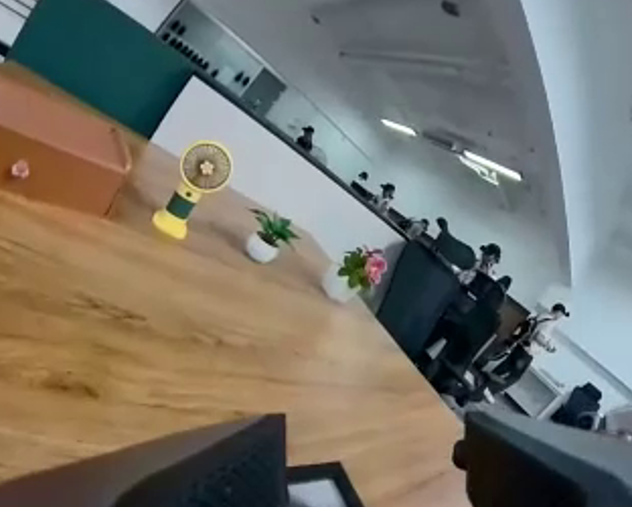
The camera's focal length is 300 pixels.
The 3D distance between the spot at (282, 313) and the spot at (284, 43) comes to 6.1 m.
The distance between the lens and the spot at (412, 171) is 5.5 m.
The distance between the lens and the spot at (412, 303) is 1.4 m.
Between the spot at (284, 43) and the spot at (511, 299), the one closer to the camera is the spot at (511, 299).
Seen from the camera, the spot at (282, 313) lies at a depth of 0.5 m.
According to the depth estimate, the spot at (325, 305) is 0.6 m from the camera.
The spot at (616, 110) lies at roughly 1.7 m from the camera.
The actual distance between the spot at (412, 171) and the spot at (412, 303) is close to 4.7 m.
